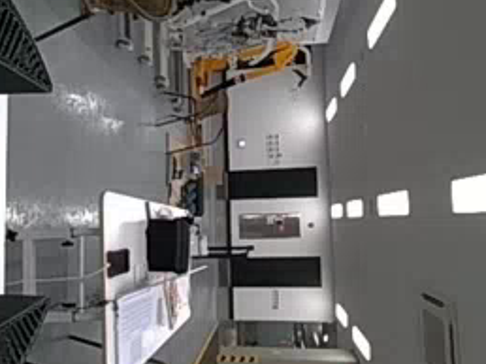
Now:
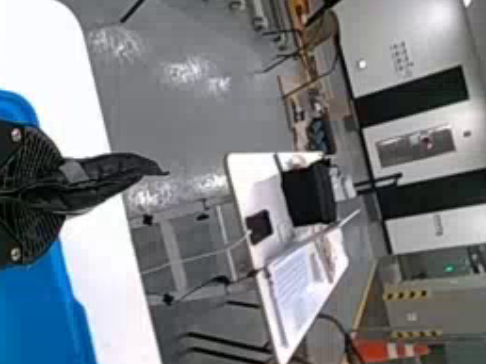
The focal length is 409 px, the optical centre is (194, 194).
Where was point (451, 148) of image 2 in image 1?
[297, 234]
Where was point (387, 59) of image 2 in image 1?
[262, 145]
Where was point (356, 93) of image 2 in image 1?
[232, 167]
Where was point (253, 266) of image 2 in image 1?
[104, 297]
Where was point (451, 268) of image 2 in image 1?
[280, 341]
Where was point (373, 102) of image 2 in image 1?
[243, 179]
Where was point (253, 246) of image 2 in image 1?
[108, 278]
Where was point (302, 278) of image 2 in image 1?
[146, 318]
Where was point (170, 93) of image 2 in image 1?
[63, 121]
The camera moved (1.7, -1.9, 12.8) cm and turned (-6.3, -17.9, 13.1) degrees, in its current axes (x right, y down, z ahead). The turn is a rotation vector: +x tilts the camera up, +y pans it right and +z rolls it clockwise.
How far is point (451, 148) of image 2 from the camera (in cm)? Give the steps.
Same point in image 1: (297, 234)
Lens distortion: small
Corrected for the turn = (297, 234) rotated by (6.3, 17.9, -13.1) degrees = (451, 147)
Parallax in y = 147 - 148 = -1 px, too small to triangulate
Depth ~ 770.3 cm
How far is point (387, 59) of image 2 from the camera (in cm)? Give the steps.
Same point in image 1: (262, 145)
Lens distortion: small
Corrected for the turn = (262, 145) rotated by (6.3, 17.9, -13.1) degrees = (387, 59)
Parallax in x = 387 - 387 = 0 px, too small to triangulate
Depth ~ 781.1 cm
